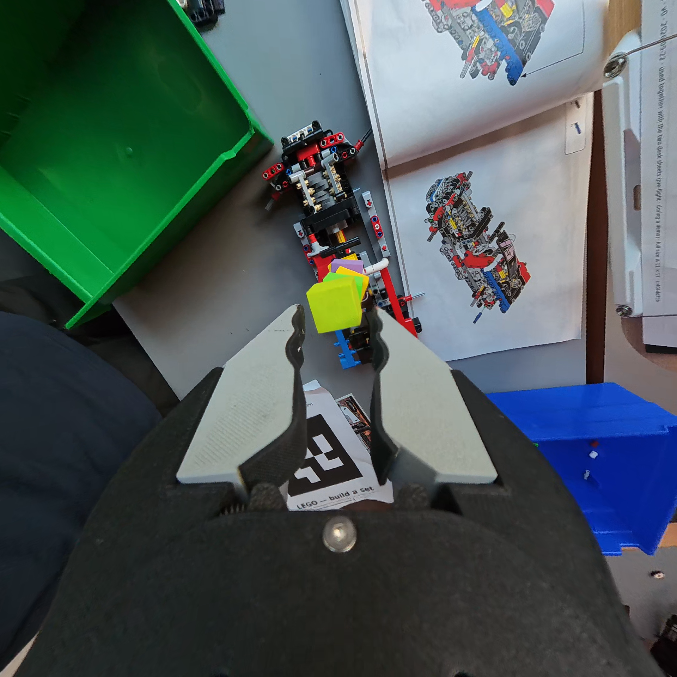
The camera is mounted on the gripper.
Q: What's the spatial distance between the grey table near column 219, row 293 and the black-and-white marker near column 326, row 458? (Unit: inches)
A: Roughly 12.4 in.
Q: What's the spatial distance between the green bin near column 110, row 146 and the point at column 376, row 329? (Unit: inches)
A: Roughly 14.8 in.
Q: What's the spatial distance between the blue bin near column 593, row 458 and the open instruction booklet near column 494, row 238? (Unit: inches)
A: Roughly 14.8 in.
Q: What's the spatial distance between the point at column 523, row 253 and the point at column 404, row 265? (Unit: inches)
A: Roughly 5.1 in.
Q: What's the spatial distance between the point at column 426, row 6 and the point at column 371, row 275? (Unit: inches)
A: Roughly 8.5 in.
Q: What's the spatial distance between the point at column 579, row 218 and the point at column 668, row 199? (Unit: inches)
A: Roughly 3.4 in.
